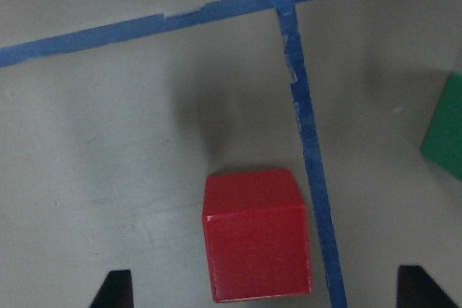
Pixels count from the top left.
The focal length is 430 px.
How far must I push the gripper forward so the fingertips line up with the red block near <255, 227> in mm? Approximately 42 mm.
